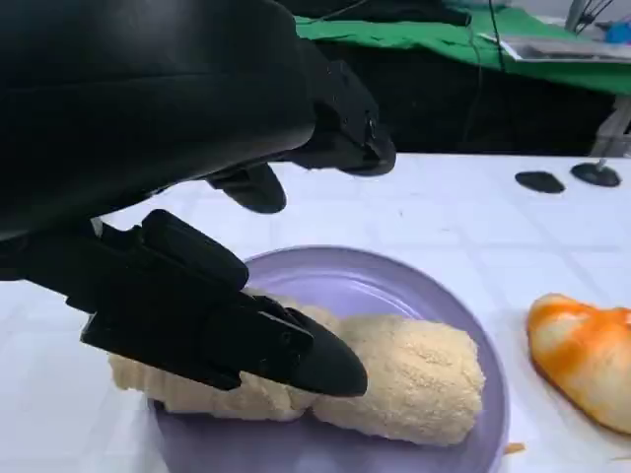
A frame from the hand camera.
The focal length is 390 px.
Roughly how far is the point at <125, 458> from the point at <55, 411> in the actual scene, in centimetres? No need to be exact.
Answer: 6
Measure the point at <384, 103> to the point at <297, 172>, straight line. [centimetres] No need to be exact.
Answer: 35
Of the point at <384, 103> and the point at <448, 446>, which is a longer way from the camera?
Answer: point at <384, 103>
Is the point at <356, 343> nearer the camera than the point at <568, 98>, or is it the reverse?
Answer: point at <356, 343>
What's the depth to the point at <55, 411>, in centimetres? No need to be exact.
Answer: 22
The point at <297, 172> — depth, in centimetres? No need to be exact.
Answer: 47
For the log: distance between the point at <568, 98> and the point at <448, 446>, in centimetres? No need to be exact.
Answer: 74
